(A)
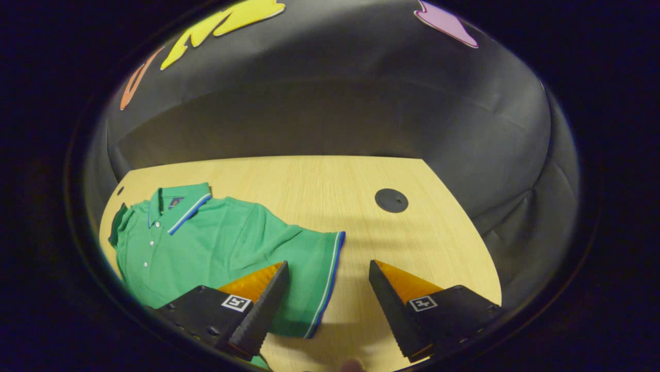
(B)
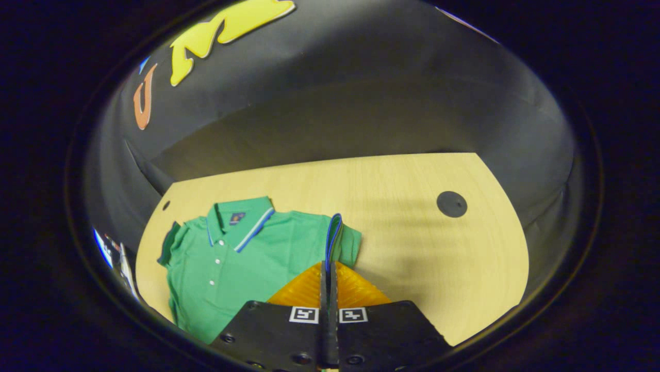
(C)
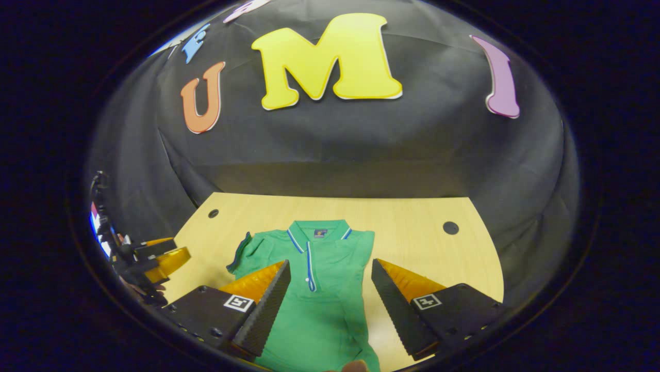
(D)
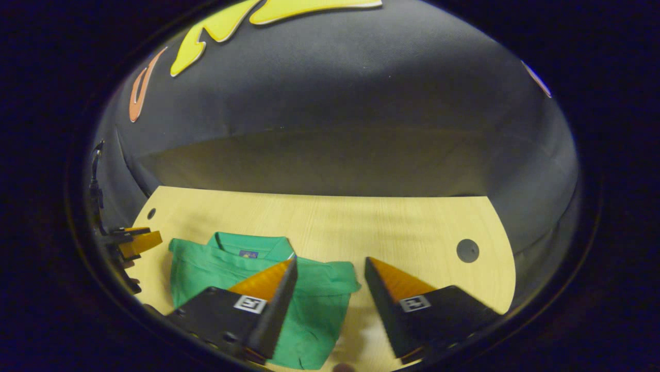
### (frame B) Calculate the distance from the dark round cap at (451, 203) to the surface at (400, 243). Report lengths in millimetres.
roughly 115 millimeters

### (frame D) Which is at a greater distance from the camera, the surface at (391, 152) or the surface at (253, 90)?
the surface at (391, 152)

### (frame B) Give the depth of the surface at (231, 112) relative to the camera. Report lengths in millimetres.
roughly 228 millimeters

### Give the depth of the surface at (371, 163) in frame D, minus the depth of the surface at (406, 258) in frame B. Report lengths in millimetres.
62 millimeters

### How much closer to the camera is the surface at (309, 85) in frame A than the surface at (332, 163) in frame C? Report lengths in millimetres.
232 millimeters

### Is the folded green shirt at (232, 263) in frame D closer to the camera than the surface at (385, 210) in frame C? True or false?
true

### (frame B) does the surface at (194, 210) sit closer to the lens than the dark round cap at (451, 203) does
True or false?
false

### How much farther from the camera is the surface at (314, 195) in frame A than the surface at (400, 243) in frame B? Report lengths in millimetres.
50 millimeters

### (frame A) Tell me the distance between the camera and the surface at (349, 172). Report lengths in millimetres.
roughly 294 millimeters

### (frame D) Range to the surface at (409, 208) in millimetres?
roughly 288 millimeters

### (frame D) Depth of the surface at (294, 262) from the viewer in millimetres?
roughly 137 millimeters

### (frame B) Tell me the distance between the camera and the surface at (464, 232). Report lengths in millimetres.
roughly 168 millimeters

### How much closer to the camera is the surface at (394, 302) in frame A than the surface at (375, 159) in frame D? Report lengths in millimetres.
150 millimeters

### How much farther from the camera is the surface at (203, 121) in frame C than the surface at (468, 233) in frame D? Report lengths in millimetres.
184 millimeters

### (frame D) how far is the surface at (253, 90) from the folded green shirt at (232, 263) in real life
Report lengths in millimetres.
roughly 285 millimeters

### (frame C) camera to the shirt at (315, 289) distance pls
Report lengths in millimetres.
roughly 290 millimeters

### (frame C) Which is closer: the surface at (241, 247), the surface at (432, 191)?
the surface at (241, 247)

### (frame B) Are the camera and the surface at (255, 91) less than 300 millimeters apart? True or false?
true

